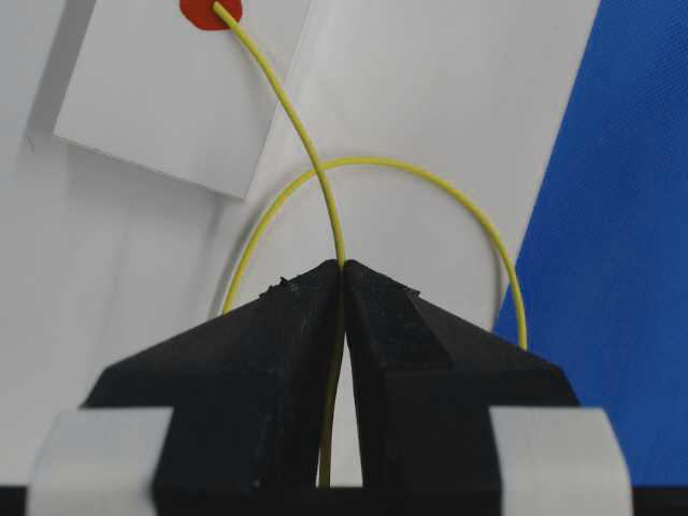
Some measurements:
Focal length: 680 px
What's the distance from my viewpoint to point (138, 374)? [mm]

The depth is 76 millimeters.

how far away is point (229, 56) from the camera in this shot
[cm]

About 18.5 centimeters.

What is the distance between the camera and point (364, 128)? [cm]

About 21.2 centimeters.

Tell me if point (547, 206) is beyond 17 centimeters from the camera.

yes

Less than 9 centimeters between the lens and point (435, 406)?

yes

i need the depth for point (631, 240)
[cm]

About 23.2 centimeters.

